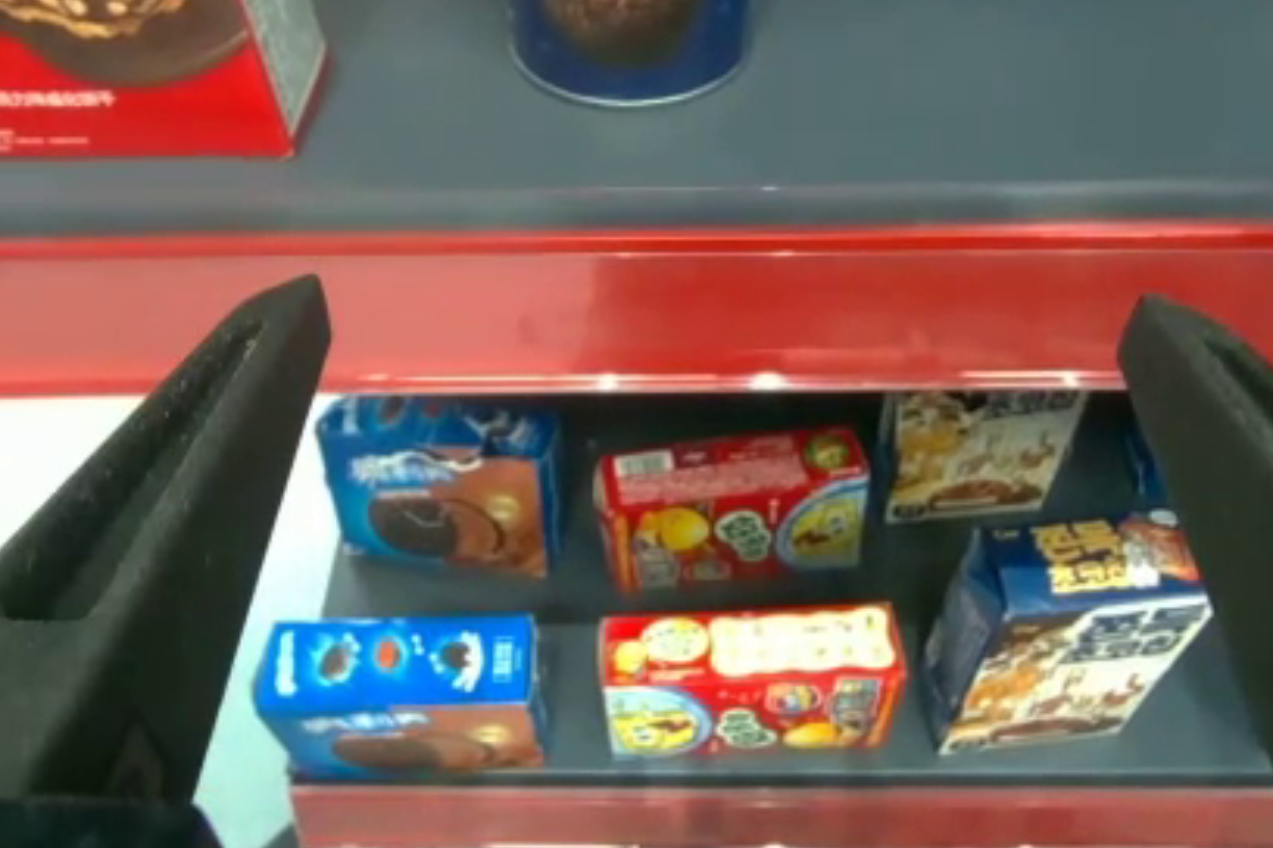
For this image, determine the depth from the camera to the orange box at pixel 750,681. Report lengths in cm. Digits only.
52.8
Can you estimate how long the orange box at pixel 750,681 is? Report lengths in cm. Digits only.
15.6
